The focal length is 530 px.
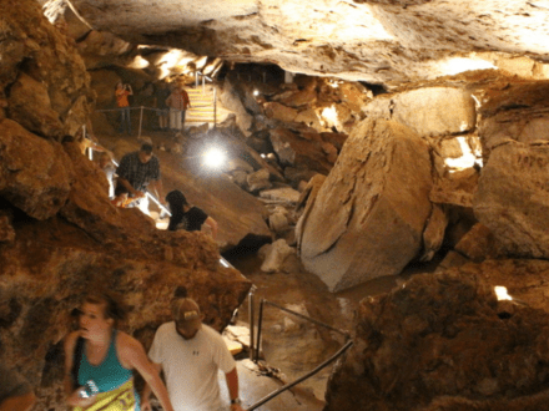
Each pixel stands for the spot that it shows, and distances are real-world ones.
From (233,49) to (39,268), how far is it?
7.75 meters

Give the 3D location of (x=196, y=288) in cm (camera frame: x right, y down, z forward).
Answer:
(-69, 73, 475)

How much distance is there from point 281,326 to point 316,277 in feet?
6.53

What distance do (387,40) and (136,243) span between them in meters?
6.03

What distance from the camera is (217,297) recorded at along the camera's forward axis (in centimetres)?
489

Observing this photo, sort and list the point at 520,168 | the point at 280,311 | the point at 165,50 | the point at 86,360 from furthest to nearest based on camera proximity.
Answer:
the point at 165,50 > the point at 280,311 > the point at 520,168 > the point at 86,360

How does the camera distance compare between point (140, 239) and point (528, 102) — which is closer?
point (140, 239)

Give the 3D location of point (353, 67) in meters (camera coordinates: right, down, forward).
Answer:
(1.63, -2.83, 10.92)

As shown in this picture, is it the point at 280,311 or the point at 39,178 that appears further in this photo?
the point at 280,311

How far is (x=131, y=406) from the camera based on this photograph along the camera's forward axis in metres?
2.98

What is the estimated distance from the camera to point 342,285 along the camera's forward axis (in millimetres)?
9453

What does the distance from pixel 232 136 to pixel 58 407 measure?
507 inches

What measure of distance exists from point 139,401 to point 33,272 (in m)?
1.40

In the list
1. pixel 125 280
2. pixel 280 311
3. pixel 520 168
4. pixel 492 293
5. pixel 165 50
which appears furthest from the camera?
pixel 165 50

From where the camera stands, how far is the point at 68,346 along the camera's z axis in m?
2.89

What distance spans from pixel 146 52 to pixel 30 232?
11.0 m

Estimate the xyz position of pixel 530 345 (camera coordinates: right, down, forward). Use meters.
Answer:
(1.56, 0.85, 3.20)

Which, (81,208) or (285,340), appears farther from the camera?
(285,340)

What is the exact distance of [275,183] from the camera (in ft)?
51.5

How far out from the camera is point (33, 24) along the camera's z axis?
4810 mm

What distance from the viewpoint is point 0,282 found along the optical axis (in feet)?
12.2

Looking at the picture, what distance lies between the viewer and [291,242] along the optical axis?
1148cm

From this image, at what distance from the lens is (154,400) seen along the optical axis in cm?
419
